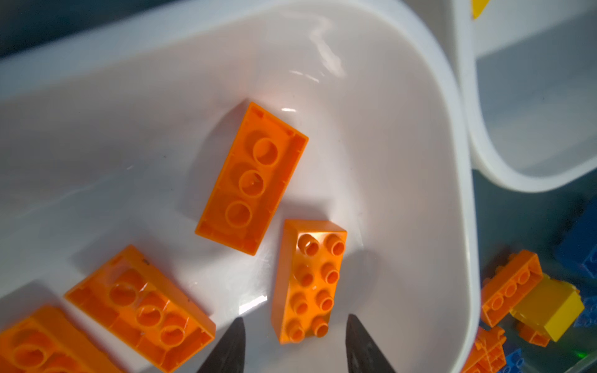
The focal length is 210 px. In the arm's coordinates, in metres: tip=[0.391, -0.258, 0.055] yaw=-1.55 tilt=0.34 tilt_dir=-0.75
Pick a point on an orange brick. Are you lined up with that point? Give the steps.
Orange brick: at (127, 296)
Spot straight below the gripper: (282, 291)
Error right in the picture ≈ -0.077 m
Error up in the picture ≈ 0.007 m (measured parallel to the ground, though from here the point appears below the landing spot)
Picture right, in the arm's axes = (cos(yaw), sin(yaw)) = (cos(-1.55), sin(-1.55)) = (0.021, -1.000)
Picture up, in the arm's axes = (-sin(yaw), cos(yaw)) = (1.000, 0.021)
Move = error right × picture right + error up × picture up = -0.077 × (0.021, -1.000) + 0.007 × (1.000, 0.021) = (0.005, 0.077) m
Goal = tip + move = (0.391, -0.258) + (0.005, 0.077) = (0.396, -0.181) m
Distance to move = √(0.005² + 0.077²) = 0.077 m
Lined up (within 0.02 m)? 0.077 ≥ 0.02, so no
